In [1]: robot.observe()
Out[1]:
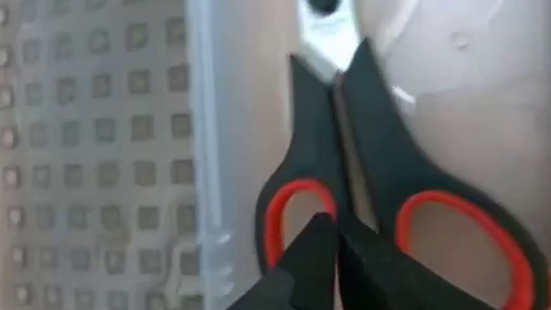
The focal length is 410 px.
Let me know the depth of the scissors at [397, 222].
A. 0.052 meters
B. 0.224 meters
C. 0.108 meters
C
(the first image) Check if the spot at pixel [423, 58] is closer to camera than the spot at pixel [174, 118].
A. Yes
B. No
A
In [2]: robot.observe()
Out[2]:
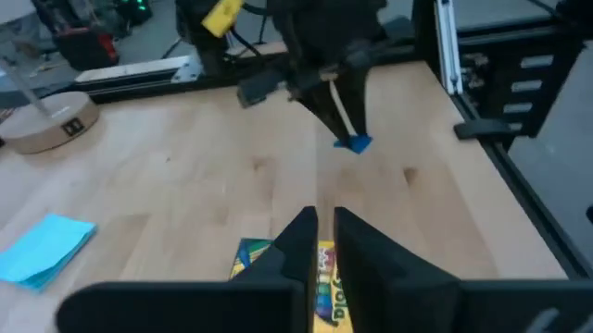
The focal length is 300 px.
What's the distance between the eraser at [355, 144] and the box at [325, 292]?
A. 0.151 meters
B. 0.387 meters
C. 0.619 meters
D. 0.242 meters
A
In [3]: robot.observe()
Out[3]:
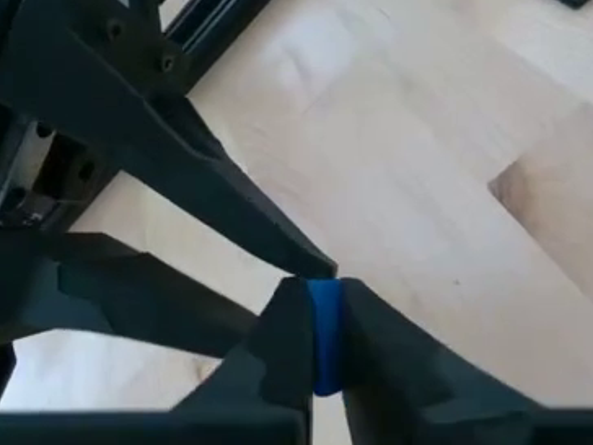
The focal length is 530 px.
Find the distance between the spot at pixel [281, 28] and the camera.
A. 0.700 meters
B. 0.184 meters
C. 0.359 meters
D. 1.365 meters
C
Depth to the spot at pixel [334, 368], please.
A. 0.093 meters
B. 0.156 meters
A
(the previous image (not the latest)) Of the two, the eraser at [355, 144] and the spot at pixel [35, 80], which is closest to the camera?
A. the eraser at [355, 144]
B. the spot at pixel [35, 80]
A
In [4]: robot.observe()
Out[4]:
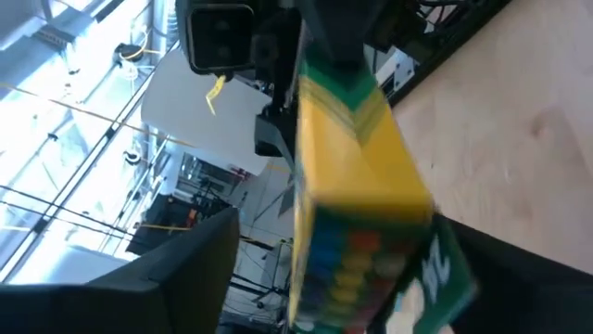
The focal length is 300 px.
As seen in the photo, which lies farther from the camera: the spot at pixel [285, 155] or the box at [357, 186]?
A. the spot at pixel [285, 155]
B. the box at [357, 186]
A
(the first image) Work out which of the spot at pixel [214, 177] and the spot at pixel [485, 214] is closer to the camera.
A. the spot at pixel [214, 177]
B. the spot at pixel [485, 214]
B
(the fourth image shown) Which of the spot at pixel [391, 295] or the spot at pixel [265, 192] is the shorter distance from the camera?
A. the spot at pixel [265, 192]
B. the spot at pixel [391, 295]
B
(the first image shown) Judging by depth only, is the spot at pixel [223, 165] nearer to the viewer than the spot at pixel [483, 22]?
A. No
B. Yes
A
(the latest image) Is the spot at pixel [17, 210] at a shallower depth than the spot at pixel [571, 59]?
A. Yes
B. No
B
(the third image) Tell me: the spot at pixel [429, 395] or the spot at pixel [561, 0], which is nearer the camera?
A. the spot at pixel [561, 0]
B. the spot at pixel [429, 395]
B
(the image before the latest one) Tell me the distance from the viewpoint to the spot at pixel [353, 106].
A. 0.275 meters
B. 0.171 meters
A
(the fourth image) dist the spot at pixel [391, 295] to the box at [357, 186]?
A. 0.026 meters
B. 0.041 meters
B
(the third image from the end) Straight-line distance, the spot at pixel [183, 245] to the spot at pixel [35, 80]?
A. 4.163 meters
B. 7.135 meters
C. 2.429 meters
A
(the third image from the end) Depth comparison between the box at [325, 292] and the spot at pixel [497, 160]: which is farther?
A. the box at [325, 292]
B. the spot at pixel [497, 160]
B
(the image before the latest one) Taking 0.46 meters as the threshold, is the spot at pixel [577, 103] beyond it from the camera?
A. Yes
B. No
B
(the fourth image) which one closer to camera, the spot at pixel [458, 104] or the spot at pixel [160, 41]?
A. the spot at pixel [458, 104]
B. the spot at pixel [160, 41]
A
